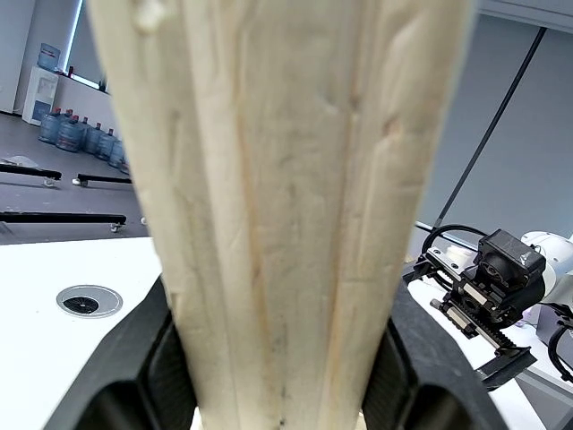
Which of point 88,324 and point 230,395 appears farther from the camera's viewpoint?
point 88,324

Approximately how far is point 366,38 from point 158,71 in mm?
36

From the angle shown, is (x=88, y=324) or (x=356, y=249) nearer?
(x=356, y=249)

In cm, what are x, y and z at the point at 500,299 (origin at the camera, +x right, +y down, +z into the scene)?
(19.2, 5.8, 24.3)

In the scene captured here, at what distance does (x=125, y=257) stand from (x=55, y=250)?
7.9cm

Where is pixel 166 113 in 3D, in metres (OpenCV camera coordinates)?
(-0.022, -0.023, 0.051)

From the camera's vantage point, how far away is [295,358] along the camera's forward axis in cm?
6.4

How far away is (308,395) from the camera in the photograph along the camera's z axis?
0.222 ft

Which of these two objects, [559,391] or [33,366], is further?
[559,391]

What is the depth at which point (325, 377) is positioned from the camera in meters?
0.065

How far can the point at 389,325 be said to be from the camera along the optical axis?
0.203 feet

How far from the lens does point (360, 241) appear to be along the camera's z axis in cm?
6.2

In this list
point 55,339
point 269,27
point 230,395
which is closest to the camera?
point 269,27

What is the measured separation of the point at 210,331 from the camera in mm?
61

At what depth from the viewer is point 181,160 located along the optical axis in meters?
0.056

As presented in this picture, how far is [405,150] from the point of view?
53 millimetres

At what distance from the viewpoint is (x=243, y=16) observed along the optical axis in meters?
0.043

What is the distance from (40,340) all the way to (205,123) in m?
0.278

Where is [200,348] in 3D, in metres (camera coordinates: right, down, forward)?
(-0.019, 0.025, 0.061)

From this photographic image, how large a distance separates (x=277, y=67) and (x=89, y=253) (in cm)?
41.9

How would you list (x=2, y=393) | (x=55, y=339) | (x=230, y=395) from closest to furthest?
(x=230, y=395), (x=2, y=393), (x=55, y=339)

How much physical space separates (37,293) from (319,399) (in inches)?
12.83

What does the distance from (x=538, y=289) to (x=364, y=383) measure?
285 millimetres
